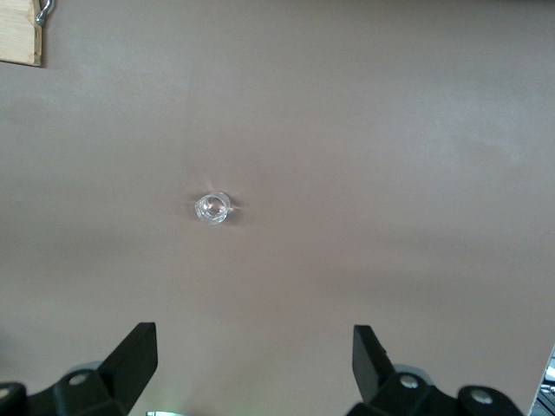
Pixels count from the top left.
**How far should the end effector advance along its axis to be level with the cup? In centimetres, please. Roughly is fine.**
43 cm

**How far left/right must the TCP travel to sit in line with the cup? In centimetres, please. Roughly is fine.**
left: 10 cm

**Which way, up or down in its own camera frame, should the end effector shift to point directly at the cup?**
up

